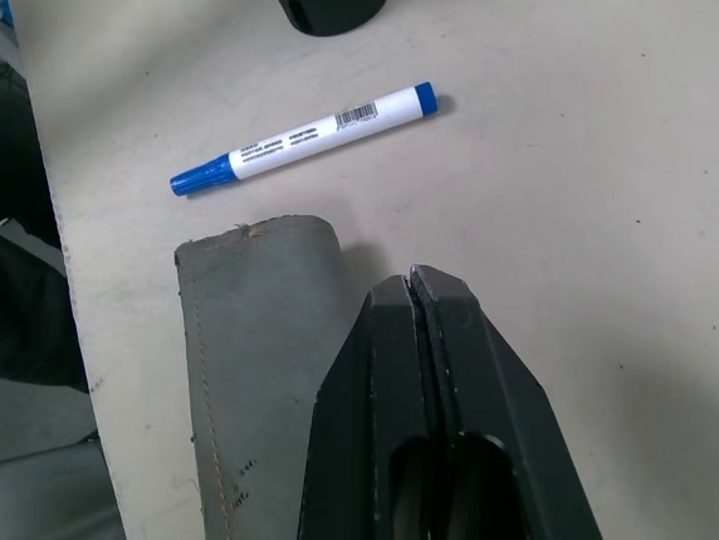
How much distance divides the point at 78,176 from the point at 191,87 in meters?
0.078

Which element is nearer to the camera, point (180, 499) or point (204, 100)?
point (180, 499)

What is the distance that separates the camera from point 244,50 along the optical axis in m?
0.278

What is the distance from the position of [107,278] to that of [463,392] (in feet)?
0.684

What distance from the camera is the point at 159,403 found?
0.629 ft

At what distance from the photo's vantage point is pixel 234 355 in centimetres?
14.7

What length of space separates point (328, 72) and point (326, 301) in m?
0.148

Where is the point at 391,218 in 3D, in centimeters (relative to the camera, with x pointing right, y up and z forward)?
(1.2, 2.0, 19.8)

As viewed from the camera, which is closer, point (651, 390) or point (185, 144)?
point (651, 390)

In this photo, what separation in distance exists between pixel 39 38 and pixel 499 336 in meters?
0.415

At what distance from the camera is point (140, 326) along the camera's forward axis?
0.690ft

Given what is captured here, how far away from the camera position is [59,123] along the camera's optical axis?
0.296 meters

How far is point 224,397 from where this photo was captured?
141 millimetres

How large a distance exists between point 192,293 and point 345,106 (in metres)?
0.122

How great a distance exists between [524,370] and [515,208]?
12.5 cm

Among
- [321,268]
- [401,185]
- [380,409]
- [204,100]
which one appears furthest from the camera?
[204,100]

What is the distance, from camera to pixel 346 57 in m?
0.252

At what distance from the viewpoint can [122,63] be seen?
30.8 cm

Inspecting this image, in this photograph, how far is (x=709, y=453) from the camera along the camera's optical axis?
134 mm

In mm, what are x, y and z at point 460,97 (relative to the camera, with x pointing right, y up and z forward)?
(44, 75, 217)

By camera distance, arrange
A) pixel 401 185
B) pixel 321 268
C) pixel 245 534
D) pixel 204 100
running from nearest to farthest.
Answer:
1. pixel 245 534
2. pixel 321 268
3. pixel 401 185
4. pixel 204 100

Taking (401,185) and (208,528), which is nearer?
(208,528)

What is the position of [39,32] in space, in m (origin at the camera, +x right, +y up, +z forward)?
(-0.232, 0.173, 0.359)
